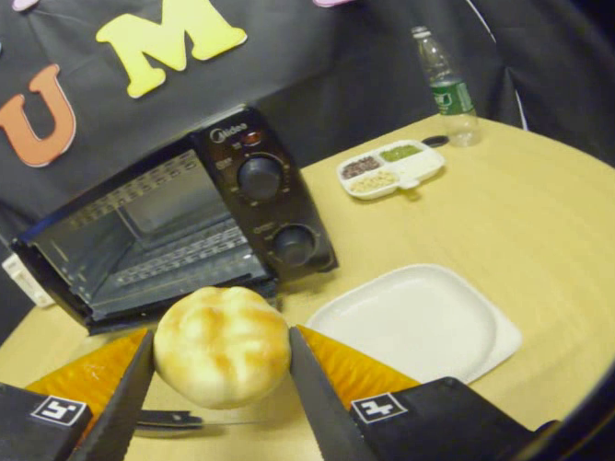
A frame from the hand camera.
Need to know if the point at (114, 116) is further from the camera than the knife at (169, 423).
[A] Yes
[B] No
A
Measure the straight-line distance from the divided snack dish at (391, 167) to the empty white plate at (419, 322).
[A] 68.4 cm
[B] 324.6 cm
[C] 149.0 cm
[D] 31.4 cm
D
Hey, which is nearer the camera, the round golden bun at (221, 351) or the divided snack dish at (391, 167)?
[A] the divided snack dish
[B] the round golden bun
B
